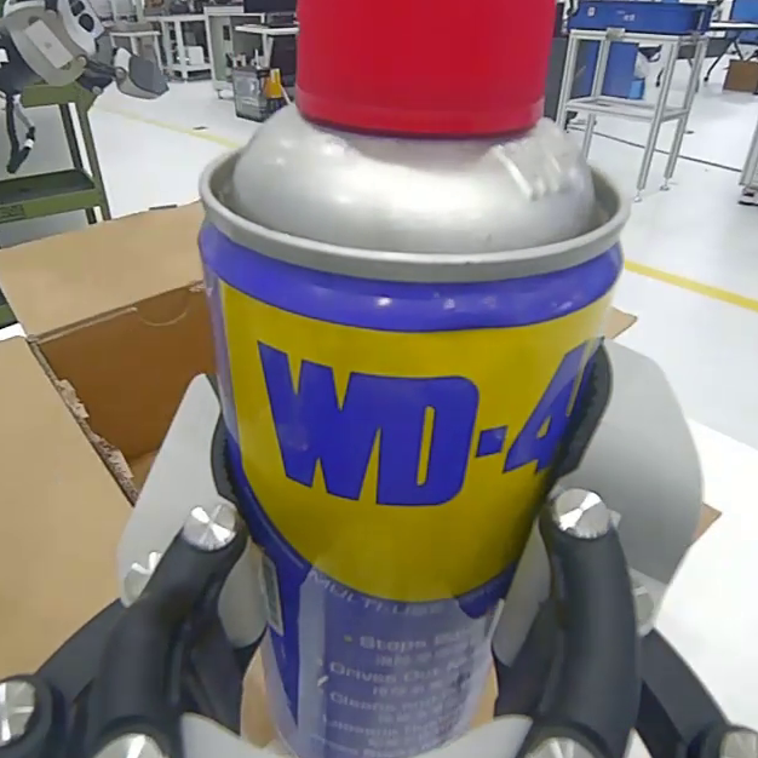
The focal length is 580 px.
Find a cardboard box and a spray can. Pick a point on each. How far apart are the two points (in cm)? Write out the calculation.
Cardboard box: at (1, 464), depth ≈ 32.4 cm
Spray can: at (411, 246), depth ≈ 6.9 cm
Offset across the image ≈ 22.3 cm
Depth offset = 32.4 - 6.9 = 25.5 cm
Straight-line distance = sqrt(offset across the image^2 + depth offset^2) = sqrt(22.3^2 + 25.5^2) = 33.9 cm
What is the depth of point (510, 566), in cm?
9.9
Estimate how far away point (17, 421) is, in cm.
35.7
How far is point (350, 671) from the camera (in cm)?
10.5
